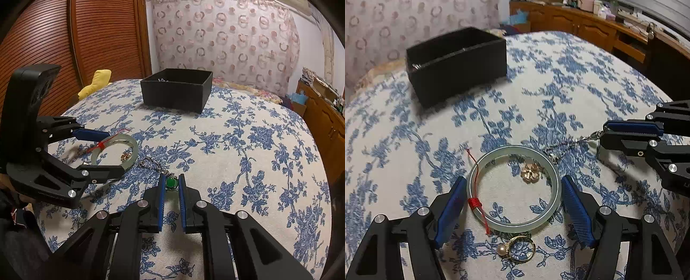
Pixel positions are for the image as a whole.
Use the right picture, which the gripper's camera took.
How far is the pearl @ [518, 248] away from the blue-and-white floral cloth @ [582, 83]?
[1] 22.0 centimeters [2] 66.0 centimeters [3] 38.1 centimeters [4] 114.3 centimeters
[1]
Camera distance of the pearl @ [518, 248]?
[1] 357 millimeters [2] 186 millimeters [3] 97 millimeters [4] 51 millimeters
[3]
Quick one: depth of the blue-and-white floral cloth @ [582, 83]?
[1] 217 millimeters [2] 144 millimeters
[1]
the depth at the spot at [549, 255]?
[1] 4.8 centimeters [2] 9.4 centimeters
[2]
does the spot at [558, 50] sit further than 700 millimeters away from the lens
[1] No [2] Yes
[1]
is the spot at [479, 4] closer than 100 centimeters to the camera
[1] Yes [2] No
[2]
